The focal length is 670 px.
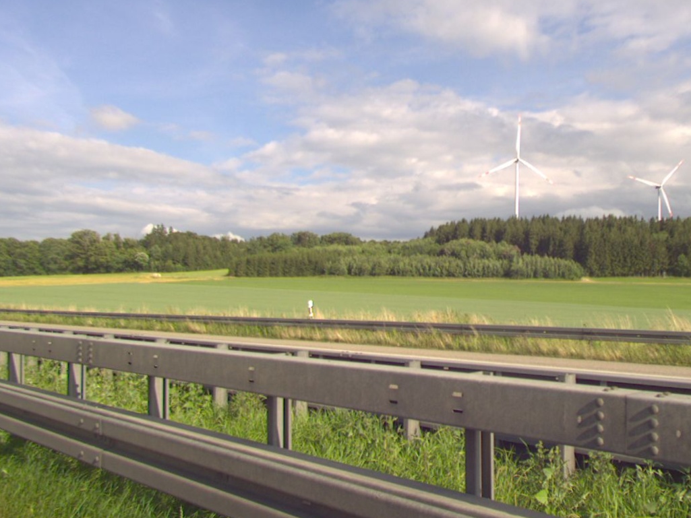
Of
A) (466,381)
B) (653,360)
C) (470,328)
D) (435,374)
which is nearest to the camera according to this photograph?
(466,381)

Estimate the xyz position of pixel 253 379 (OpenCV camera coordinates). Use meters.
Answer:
(-1.79, 2.37, 13.79)

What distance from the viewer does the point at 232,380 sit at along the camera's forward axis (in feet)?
44.8

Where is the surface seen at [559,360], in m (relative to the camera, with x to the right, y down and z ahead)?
(5.48, 2.49, 16.52)

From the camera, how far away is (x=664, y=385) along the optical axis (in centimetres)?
1122

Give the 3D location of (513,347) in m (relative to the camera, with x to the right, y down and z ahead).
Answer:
(4.68, 2.38, 18.21)

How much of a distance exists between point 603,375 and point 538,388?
238 centimetres

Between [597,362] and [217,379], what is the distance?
8.84 metres

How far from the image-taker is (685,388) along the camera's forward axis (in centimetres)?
1073

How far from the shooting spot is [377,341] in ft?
71.6

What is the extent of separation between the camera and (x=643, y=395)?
33.8ft

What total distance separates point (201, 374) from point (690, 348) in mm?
10921

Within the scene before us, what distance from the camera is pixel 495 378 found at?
12.7 m

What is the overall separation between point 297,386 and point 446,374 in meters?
3.22

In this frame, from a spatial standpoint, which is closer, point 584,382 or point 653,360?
point 584,382

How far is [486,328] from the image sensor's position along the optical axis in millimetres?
18843

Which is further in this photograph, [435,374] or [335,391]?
[435,374]

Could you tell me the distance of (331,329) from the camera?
23.9 m

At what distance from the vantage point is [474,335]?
19.1 meters

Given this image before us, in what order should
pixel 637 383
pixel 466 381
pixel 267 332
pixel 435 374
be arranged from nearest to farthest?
pixel 637 383 < pixel 466 381 < pixel 435 374 < pixel 267 332

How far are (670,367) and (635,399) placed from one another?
5.44m

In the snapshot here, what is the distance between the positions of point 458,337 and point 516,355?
2.37 metres

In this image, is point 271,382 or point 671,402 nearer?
point 671,402
